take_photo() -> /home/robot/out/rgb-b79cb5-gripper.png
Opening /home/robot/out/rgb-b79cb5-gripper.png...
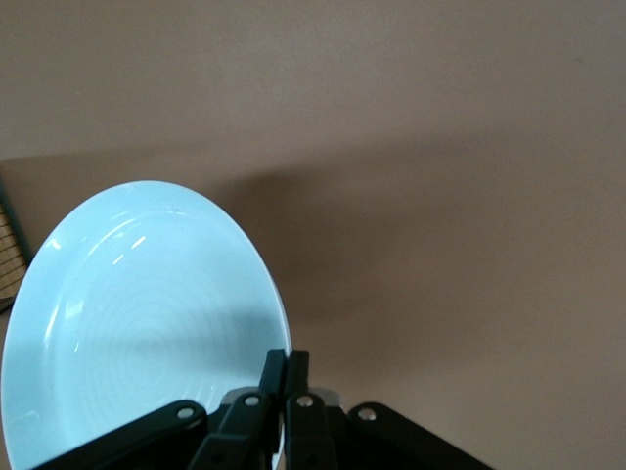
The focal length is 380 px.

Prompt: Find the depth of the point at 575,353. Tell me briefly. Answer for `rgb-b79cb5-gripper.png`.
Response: Around 19.8 inches.

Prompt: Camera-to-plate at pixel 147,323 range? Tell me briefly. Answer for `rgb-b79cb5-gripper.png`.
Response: The depth is 8.2 inches.

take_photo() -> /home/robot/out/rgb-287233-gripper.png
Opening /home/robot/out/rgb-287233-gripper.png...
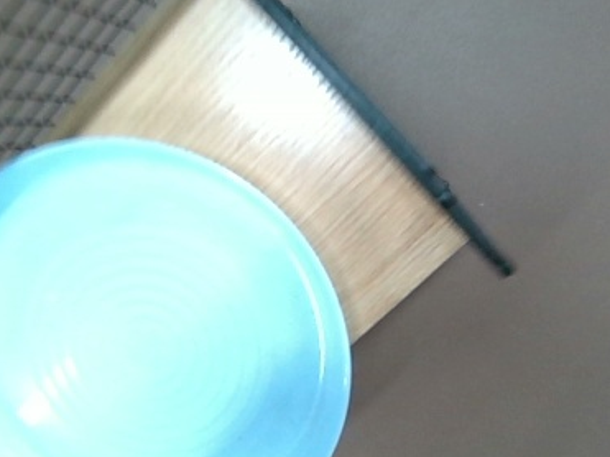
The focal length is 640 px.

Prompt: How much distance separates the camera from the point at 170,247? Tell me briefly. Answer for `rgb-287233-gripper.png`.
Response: Roughly 10.7 inches.

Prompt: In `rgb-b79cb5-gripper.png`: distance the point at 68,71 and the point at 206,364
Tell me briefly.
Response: About 14.2 inches apart.

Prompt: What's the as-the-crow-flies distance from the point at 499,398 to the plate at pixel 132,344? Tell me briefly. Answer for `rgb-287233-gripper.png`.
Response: Best guess: 10.4 inches.

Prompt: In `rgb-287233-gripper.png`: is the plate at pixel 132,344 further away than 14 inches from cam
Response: no

